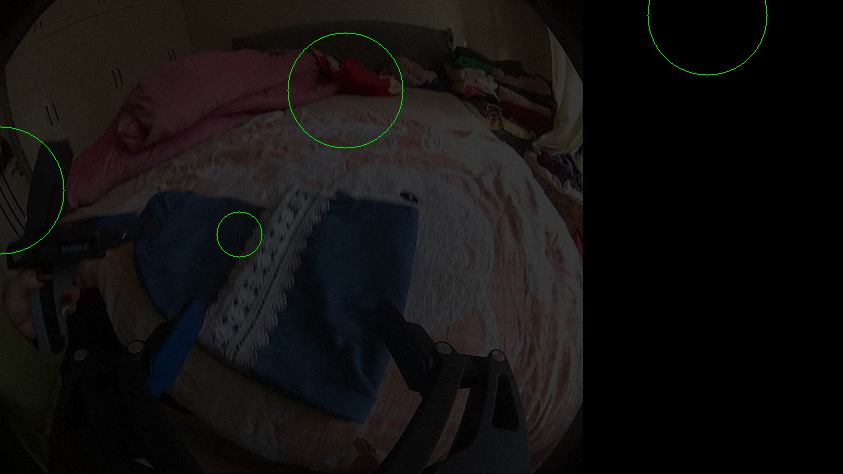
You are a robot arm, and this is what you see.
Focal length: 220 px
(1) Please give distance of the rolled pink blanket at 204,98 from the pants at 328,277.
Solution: Straight-line distance, the rolled pink blanket at 204,98 to the pants at 328,277: 22.4 inches.
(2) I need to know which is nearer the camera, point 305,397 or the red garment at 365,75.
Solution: Between point 305,397 and the red garment at 365,75, the lens is nearest to point 305,397.
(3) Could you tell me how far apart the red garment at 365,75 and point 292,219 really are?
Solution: In the real scene, the red garment at 365,75 and point 292,219 are separated by 40.1 inches, point to point.
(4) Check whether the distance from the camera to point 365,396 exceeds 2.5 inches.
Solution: yep
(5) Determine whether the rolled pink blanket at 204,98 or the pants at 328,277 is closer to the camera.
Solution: Comparing how far the rolled pink blanket at 204,98 and the pants at 328,277 are from the camera, the nearer is the pants.
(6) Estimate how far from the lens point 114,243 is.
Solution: The z-distance from the camera to point 114,243 is 5.5 inches.
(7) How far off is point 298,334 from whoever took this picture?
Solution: Point 298,334 has a depth from the camera of 6.9 inches.
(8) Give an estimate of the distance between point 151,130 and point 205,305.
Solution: The segment joining point 151,130 and point 205,305 has a length of 19.3 inches.
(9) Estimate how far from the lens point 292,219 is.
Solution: Along the camera's viewing axis, point 292,219 is 9.3 inches out.
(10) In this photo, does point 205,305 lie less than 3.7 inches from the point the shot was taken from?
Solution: nope
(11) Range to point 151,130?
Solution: Point 151,130 has a depth from the camera of 17.3 inches.
